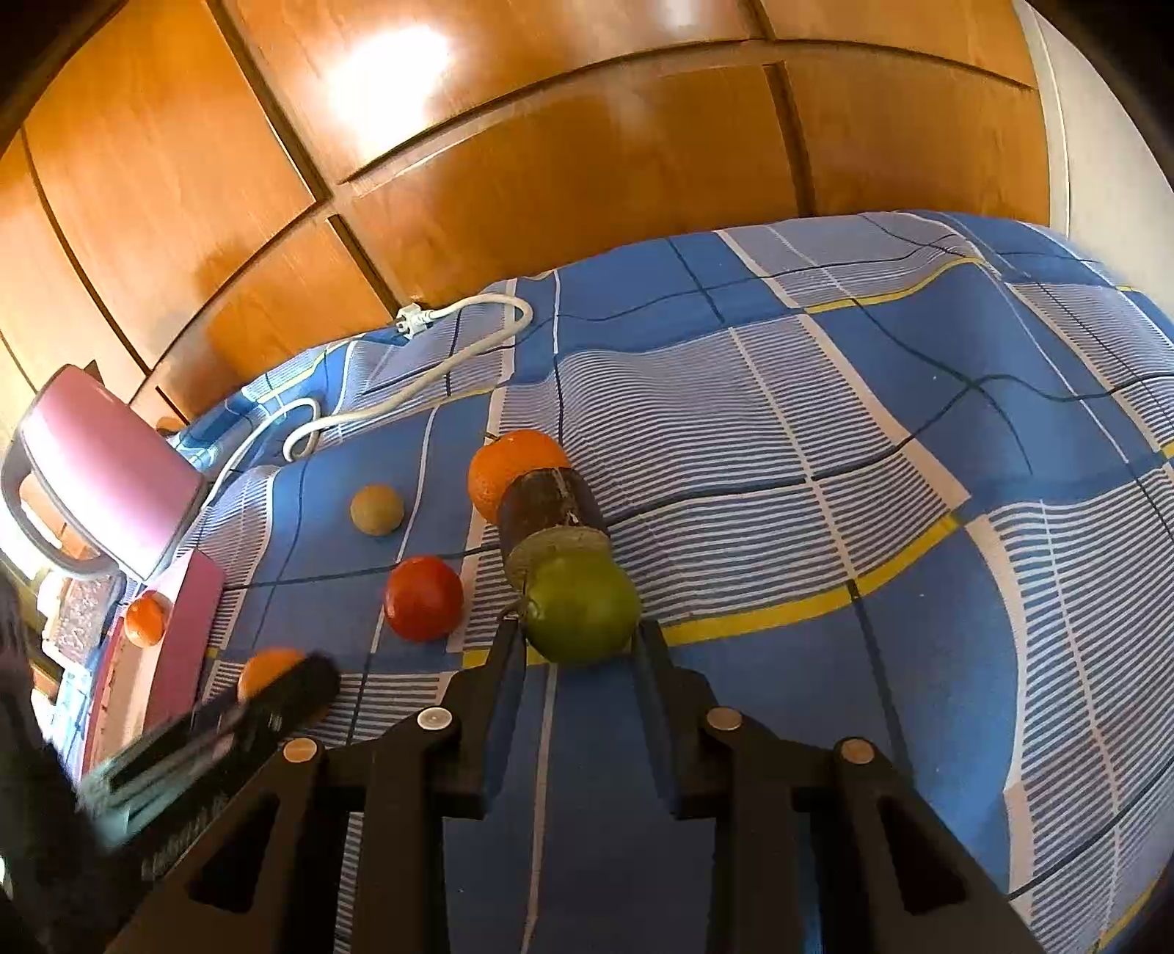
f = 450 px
[request] If a horizontal line swept down the image from its top edge, which would it touch first, the orange at column 519, row 452 or the red tomato at column 422, row 597?
[reply] the orange
[request] With only rightward moves allowed in the camera's view, which of the yellowish fruit at column 376, row 508 or the green fruit at column 580, row 610 should be moved to close the gap between them?
[reply] the yellowish fruit
[request] If the yellowish fruit at column 376, row 508 were pushed to the left in the image, would it end up nearer the photo's centre?
[reply] no
